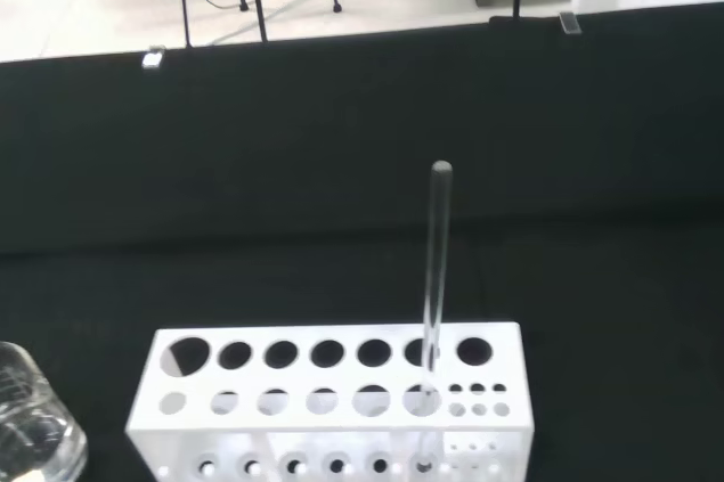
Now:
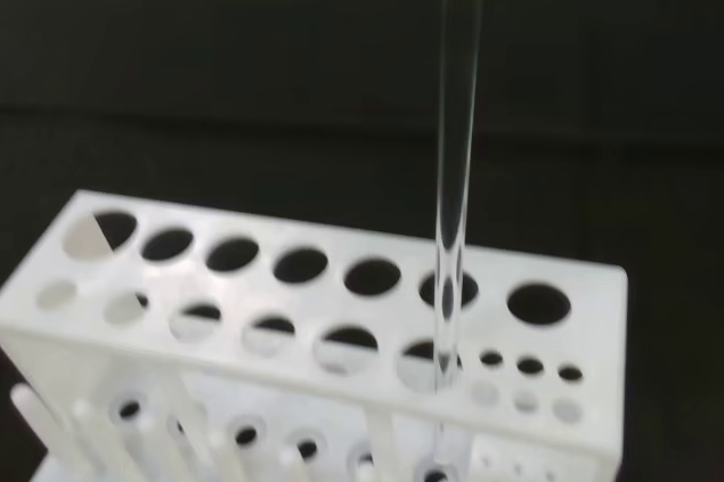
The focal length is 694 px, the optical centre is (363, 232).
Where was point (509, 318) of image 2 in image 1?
[459, 363]
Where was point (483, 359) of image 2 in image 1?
[450, 389]
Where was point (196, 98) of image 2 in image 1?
[172, 222]
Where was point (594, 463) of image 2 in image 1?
[520, 434]
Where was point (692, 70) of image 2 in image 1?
[528, 150]
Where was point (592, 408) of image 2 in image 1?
[514, 405]
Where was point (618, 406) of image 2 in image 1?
[527, 401]
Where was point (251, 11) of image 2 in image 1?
[192, 139]
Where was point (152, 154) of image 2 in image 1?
[152, 274]
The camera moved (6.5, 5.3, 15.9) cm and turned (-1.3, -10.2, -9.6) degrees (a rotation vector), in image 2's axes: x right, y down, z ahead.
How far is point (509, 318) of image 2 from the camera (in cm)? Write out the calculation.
In image 1: (459, 363)
Lens distortion: small
Without the rotation = (459, 363) rotated by (1.3, 10.2, 9.6) degrees = (565, 377)
Parallax in y = 377 - 318 = 59 px
Pixels from centre = 377 - 232 = 145 px
Depth = (focal length × move down - pixels from centre × move ahead) / parallax = (694 × 5.3 - 145 × 15.9) / 59 = (3678.2 - 2305.5) / 59 = 1372.7 / 59 = 23.3 cm
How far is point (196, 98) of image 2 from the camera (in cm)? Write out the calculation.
In image 1: (172, 222)
Lens distortion: small
Without the rotation = (172, 222) rotated by (1.3, 10.2, 9.6) degrees = (305, 186)
Parallax in x = 305 - 196 = 109 px
Pixels from centre = 305 - 363 = -58 px
Depth = (focal length × move right - pixels from centre × move ahead) / parallax = (694 × 6.5 - (-58) × 15.9) / 109 = (4511 - (-922.2)) / 109 = 5433.2 / 109 = 49.8 cm
